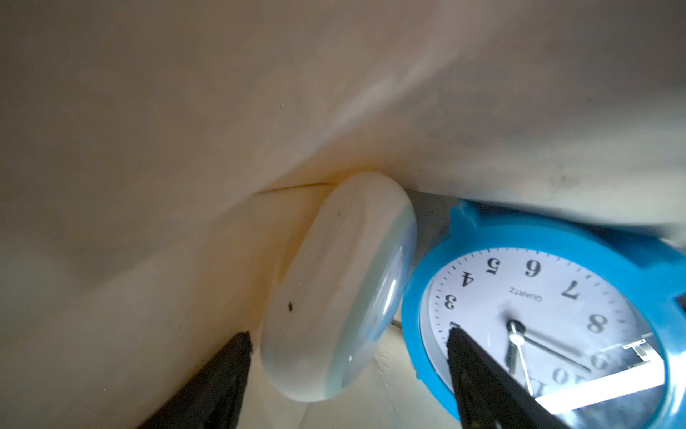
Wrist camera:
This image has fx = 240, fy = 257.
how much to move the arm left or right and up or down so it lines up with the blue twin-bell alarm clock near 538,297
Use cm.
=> That's 8.6 centimeters right and 0.8 centimeters up.
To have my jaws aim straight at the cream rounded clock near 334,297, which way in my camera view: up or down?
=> Shift up, then it points at the cream rounded clock near 334,297.
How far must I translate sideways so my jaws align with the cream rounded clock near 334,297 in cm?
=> About 0.4 centimeters left.
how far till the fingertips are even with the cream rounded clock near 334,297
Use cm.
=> Approx. 0.6 centimeters.
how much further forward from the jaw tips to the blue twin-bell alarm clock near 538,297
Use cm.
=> Looks like 1.8 centimeters.
